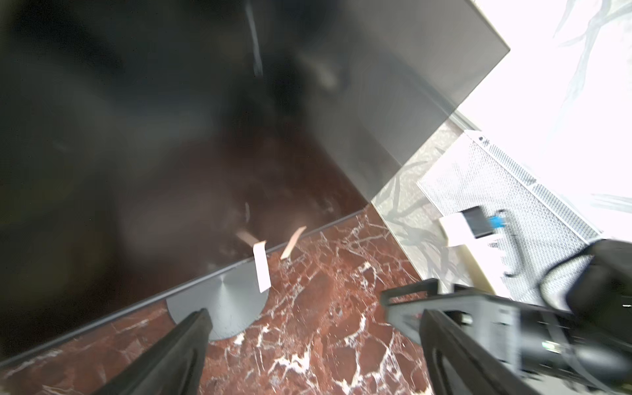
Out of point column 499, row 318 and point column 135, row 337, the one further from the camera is point column 135, row 337.
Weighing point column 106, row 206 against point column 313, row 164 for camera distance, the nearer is point column 106, row 206.
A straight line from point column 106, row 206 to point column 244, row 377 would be 15.6in long.
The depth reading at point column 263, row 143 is 6.6in.
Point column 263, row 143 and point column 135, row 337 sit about 16.7in from each other.
